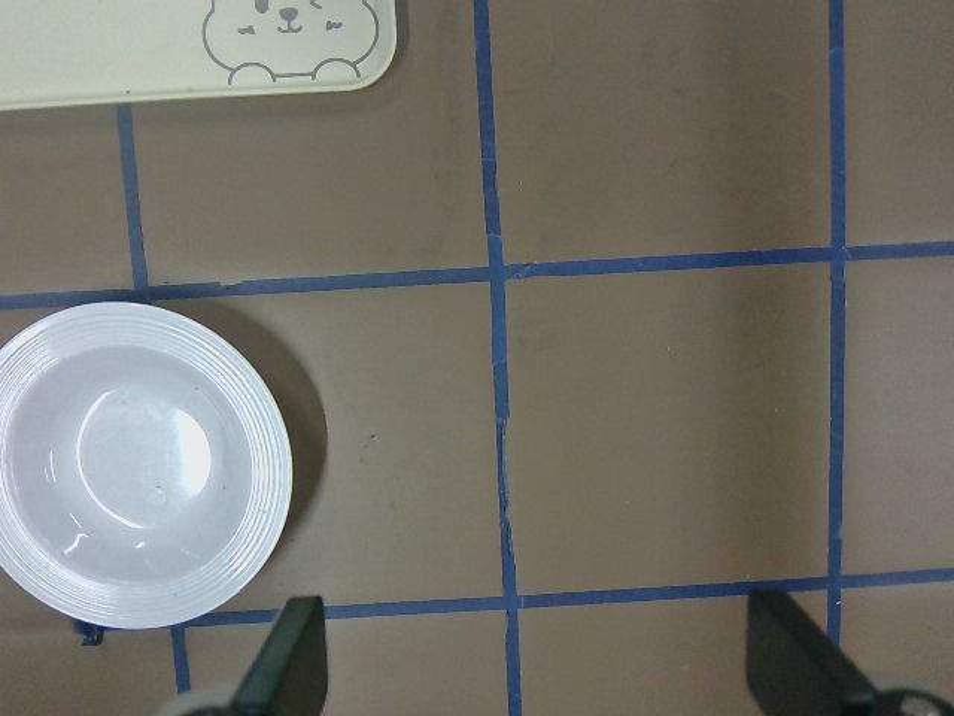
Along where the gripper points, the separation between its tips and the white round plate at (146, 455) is 33 cm.
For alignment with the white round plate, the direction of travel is left.
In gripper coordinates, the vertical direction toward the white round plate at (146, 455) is down.
